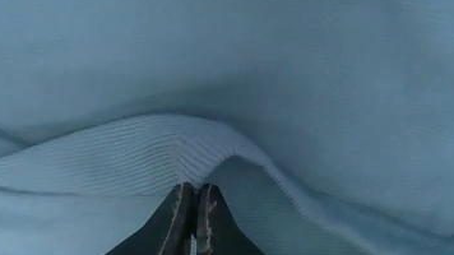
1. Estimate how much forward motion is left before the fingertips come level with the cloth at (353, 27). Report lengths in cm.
~5.2 cm
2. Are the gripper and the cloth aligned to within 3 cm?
No
